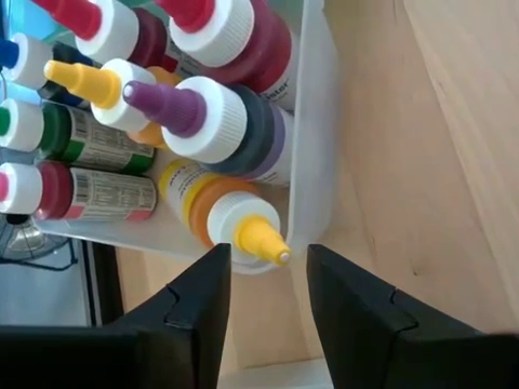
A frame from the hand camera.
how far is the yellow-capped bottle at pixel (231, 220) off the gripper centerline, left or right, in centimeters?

left by 1.2 cm

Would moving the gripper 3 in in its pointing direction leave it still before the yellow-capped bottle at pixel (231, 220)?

no

